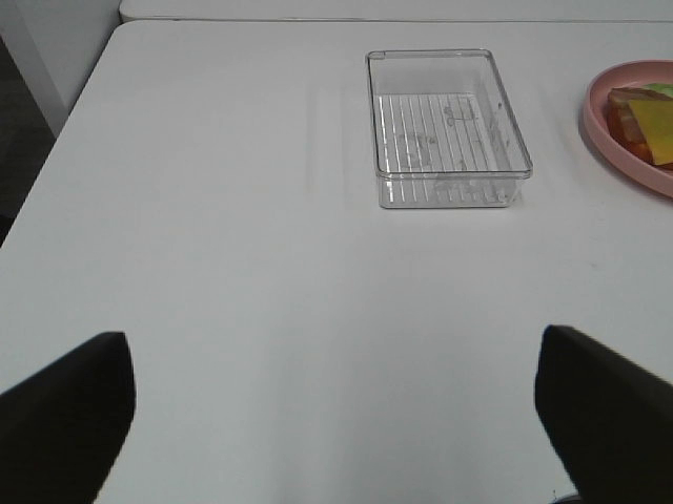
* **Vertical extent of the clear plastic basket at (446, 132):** 46mm
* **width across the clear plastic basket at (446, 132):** 143mm
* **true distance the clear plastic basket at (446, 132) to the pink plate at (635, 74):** 227mm
